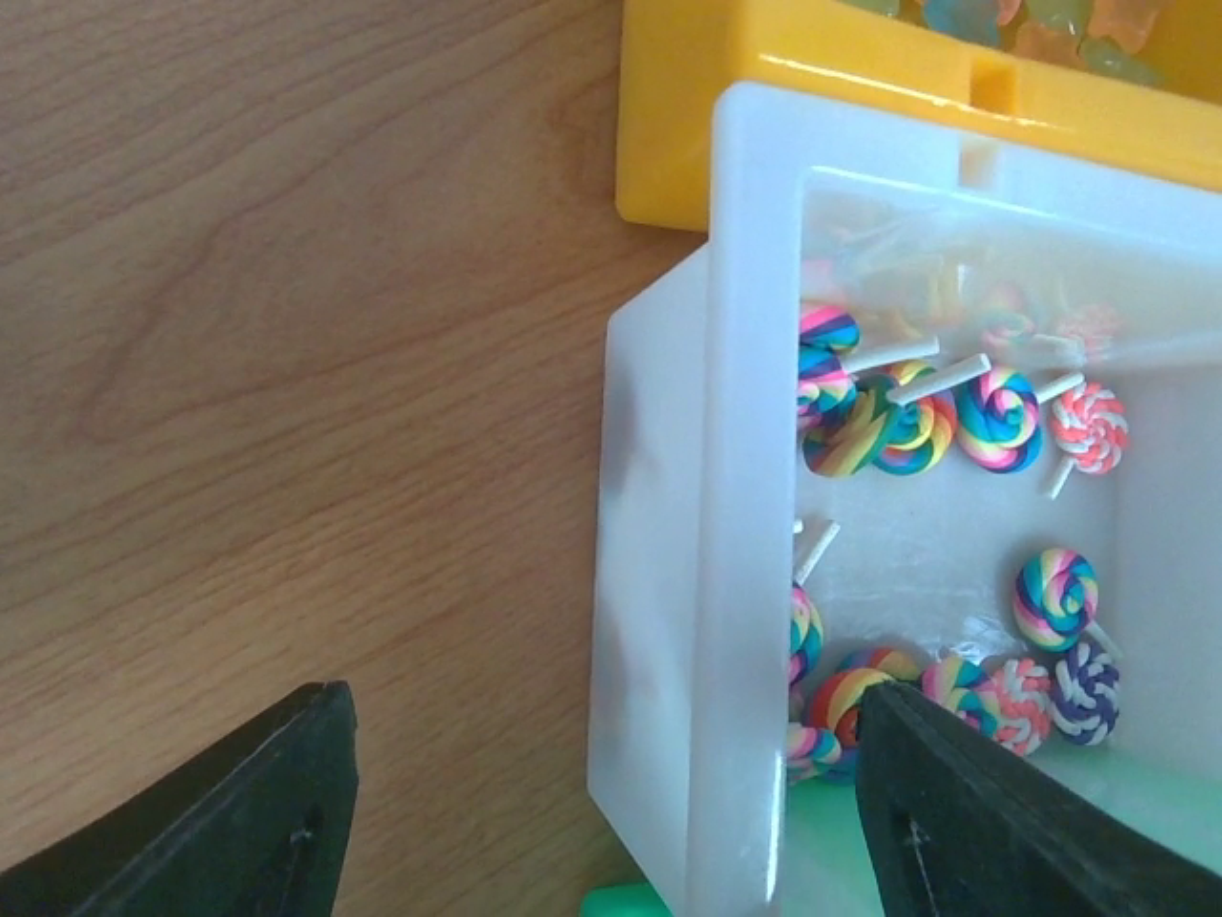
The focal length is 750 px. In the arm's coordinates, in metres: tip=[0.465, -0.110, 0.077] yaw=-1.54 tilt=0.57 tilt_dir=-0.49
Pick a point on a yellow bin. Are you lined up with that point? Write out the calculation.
Yellow bin: pixel (690, 48)
Going straight down, the gripper lands at: (519, 645)
Gap right in the picture: about 0.016 m
Gap up in the picture: about 0.099 m
Picture right, in the arm's axes = (cos(yaw), sin(yaw)) = (cos(-1.54), sin(-1.54)) = (0.031, -1.000)
Picture up, in the arm's axes = (-sin(yaw), cos(yaw)) = (1.000, 0.031)
Move = gap right * picture right + gap up * picture up = 0.016 * (0.031, -1.000) + 0.099 * (1.000, 0.031) = (0.099, -0.013) m
New position = tip + move = (0.465, -0.110) + (0.099, -0.013) = (0.564, -0.123) m
Length of the move = sqrt(0.099^2 + (-0.013)^2) = 0.100 m
Lined up (within 0.02 m)? 0.100 >= 0.02, so no
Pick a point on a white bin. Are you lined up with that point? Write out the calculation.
White bin: pixel (707, 482)
Going straight down, the gripper lands at: (519, 645)
Gap right in the picture: about 0.006 m
Gap up in the picture: about 0.032 m
Picture right, in the arm's axes = (cos(yaw), sin(yaw)) = (cos(-1.54), sin(-1.54)) = (0.031, -1.000)
Picture up, in the arm's axes = (-sin(yaw), cos(yaw)) = (1.000, 0.031)
Move = gap right * picture right + gap up * picture up = 0.006 * (0.031, -1.000) + 0.032 * (1.000, 0.031) = (0.032, -0.005) m
New position = tip + move = (0.465, -0.110) + (0.032, -0.005) = (0.497, -0.115) m
Length of the move = sqrt(0.032^2 + (-0.005)^2) = 0.032 m
Lined up (within 0.02 m)? 0.032 >= 0.02, so no
